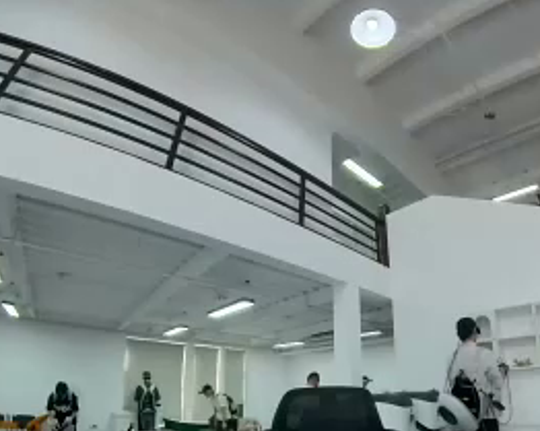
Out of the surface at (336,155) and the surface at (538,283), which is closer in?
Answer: The surface at (538,283).
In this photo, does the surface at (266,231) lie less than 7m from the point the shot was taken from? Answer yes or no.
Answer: Yes.
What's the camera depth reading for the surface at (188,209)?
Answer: 2.55m.
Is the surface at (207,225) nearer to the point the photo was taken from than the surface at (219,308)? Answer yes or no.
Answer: Yes.
